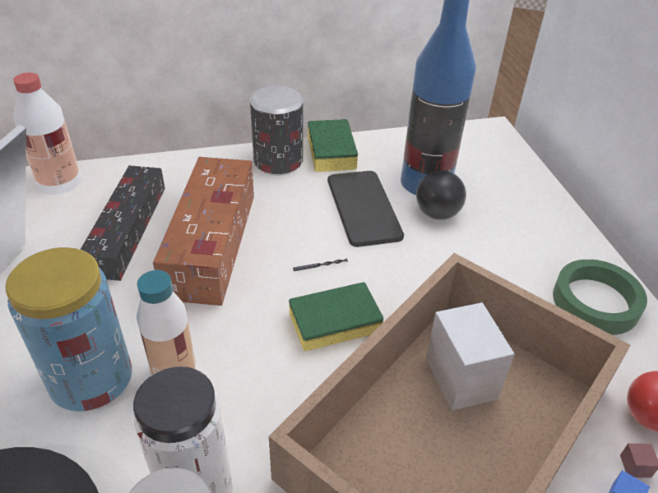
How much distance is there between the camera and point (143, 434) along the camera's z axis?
0.46m

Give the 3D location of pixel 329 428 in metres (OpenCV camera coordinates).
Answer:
(0.000, 0.176, 0.608)

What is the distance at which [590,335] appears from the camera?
62.5 cm

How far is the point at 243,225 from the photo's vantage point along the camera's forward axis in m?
0.82

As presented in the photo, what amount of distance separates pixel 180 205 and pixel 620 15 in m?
0.61

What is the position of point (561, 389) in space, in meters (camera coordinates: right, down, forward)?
(0.243, 0.150, 0.657)

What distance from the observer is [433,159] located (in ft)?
2.79

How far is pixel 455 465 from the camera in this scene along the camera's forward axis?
0.59 meters

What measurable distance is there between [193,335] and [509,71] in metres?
2.70

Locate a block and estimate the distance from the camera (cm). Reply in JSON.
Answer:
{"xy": [468, 356], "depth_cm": 59.0}

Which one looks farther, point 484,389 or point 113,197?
point 113,197

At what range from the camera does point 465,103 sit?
0.81 metres

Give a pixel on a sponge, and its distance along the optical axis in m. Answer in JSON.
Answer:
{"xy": [335, 315], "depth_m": 0.694}

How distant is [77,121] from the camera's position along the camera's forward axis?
972 mm

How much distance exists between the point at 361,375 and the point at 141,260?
0.34 m

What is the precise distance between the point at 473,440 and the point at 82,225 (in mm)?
558

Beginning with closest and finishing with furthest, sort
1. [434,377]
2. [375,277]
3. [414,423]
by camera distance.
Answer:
[414,423] → [434,377] → [375,277]

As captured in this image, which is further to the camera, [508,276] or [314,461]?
[508,276]

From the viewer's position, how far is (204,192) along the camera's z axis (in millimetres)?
788
